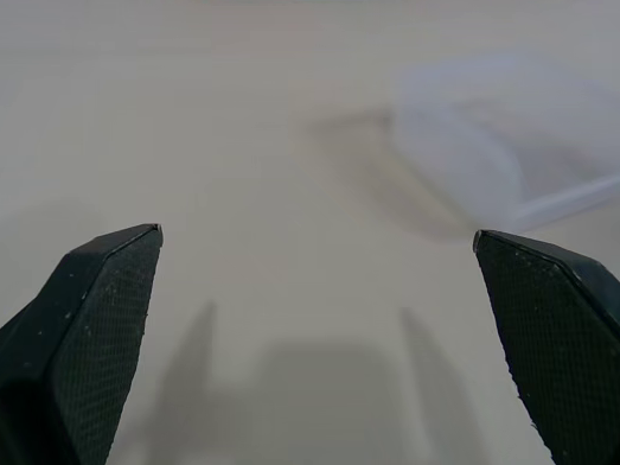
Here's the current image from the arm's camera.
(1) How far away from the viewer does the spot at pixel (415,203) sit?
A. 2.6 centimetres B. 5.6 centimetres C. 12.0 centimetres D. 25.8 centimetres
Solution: D
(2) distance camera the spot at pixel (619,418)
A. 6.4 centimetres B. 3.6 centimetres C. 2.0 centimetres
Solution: A
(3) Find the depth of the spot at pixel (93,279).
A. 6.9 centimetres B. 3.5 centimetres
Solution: A
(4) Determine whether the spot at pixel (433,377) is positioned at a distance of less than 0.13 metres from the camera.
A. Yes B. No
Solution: B
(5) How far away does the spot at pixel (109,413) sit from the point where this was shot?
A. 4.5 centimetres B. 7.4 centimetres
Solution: B
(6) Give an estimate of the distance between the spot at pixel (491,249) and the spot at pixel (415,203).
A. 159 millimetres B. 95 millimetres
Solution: A
